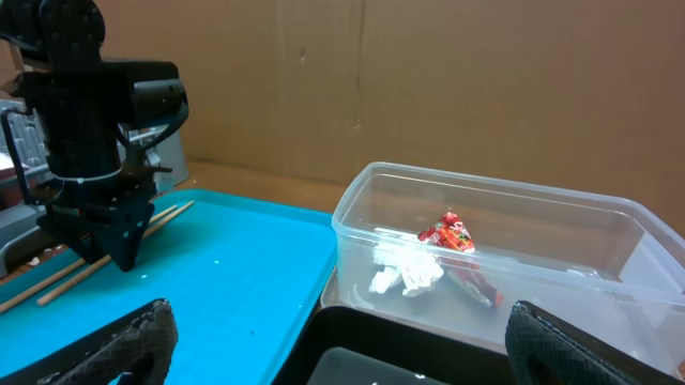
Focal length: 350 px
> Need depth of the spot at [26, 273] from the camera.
about 36.5 centimetres
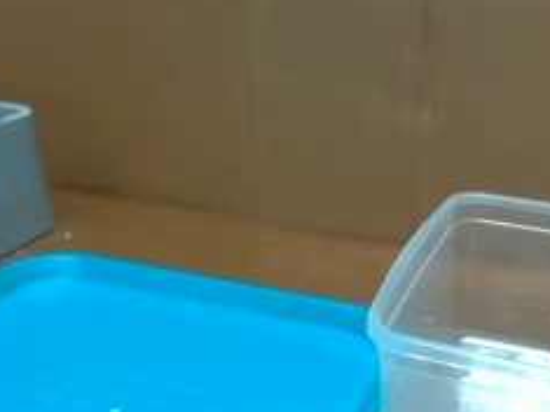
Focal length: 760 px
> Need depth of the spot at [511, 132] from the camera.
about 57.6 centimetres
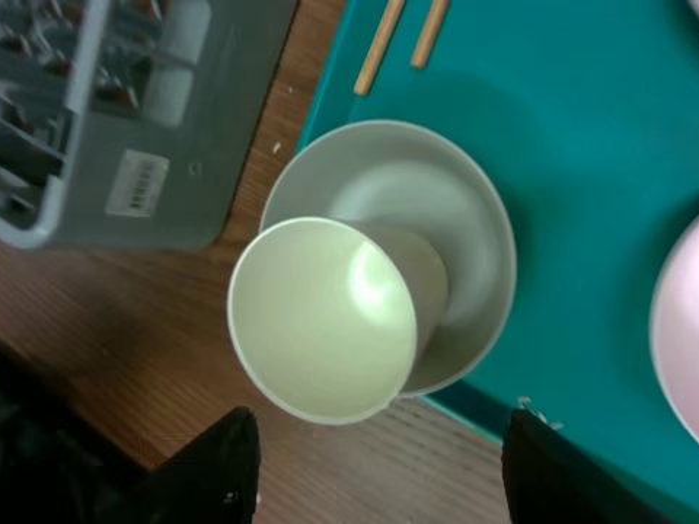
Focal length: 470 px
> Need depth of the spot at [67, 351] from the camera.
about 37.5 centimetres
